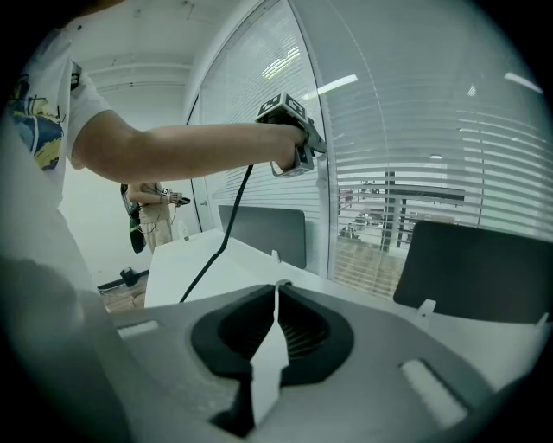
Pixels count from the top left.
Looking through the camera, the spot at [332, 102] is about 0.292 m away.
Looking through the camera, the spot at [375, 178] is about 0.277 m away.
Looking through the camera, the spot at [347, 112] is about 0.274 m away.
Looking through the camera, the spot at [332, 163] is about 0.348 m away.
